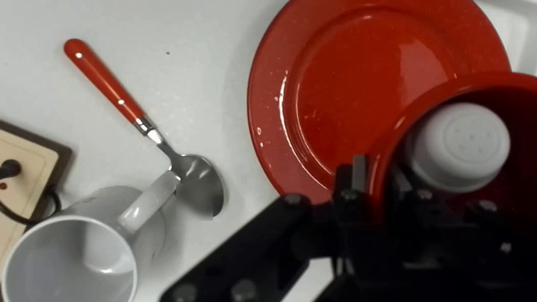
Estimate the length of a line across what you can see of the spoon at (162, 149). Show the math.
Physical span ≈ 19.0 cm
Edges: (64, 50), (221, 208)
Apparent span = √((221 − 64)² + (208 − 50)²) = 223 px
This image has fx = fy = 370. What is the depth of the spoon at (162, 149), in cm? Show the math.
Depth = focal length × physical span / apparent span = 370 × 19.0 / 223 = 31.5 cm
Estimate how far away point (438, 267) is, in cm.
9.9
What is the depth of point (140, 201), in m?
0.263
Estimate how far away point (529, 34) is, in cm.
36.1
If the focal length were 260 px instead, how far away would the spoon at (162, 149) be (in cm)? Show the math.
Depth = focal length × physical span / apparent span = 260 × 19.0 / 223 = 22.2 cm
